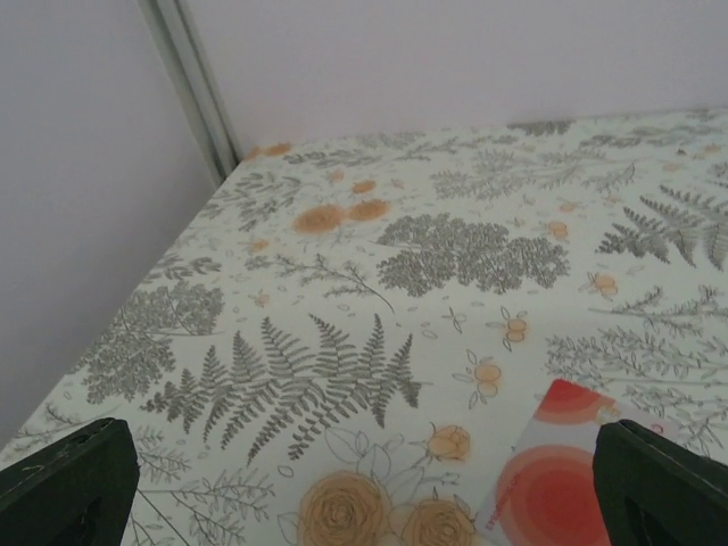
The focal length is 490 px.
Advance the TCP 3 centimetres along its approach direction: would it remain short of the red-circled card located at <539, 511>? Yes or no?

yes

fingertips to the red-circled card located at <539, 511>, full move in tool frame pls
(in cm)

7.0 centimetres right, 9.7 centimetres down, 6.5 centimetres forward

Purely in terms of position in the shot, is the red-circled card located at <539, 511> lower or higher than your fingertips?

lower

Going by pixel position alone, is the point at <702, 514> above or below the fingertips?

below

